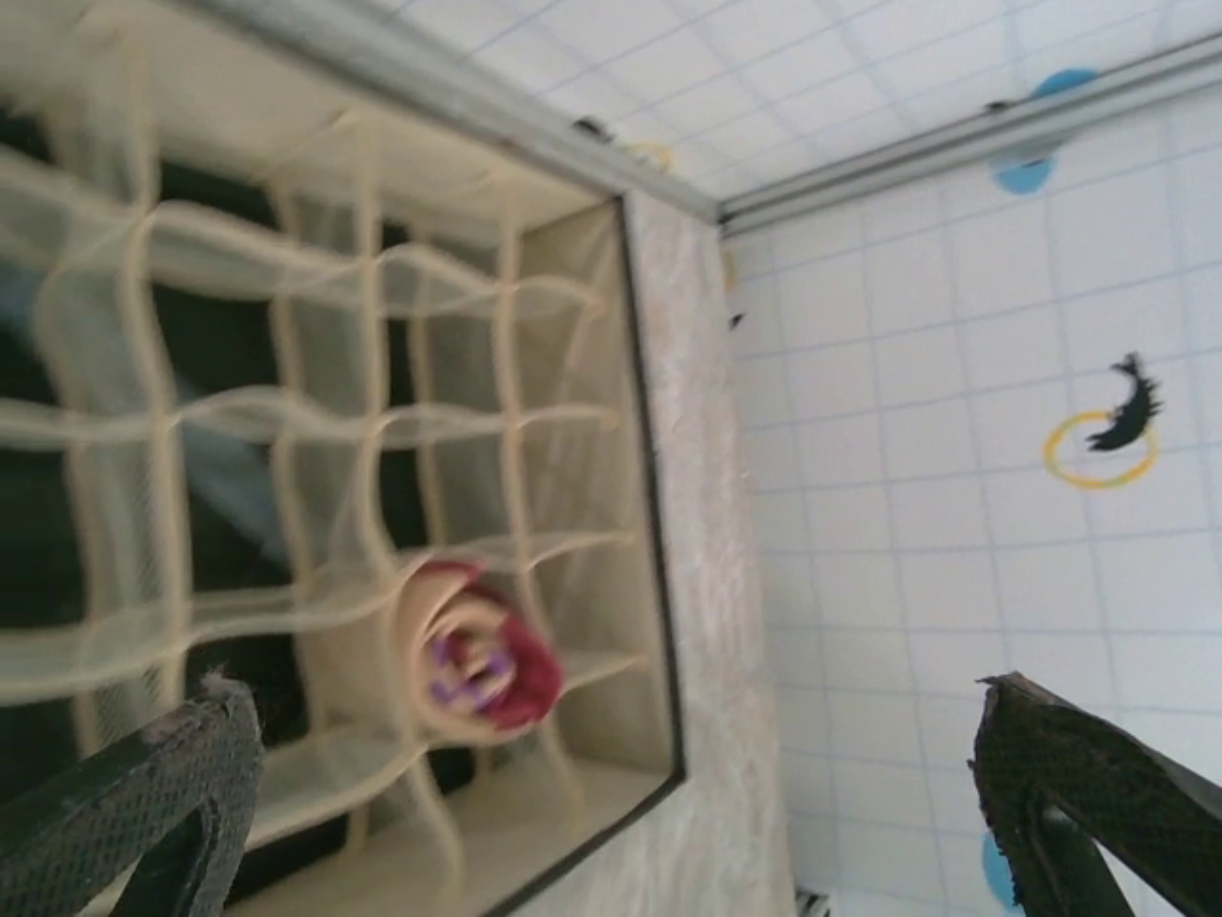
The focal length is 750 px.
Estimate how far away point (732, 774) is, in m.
0.646
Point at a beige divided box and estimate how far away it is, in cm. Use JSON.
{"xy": [644, 535], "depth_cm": 38.5}
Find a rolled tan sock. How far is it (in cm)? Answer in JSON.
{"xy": [476, 650], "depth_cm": 29.5}
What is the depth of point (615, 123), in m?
0.600
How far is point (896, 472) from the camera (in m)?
0.731
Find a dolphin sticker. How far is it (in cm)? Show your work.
Location: (1135, 415)
Edge pixels: (1114, 450), (1142, 367)
Span in the image = sqrt((1142 - 1114)^2 + (450 - 367)^2) = 88 px
True span: about 7.2 cm
Depth = focal length * true span / span in the image = 750 * 7.2 / 88 = 61.4 cm
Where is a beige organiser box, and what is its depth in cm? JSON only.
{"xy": [573, 249], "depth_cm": 39.7}
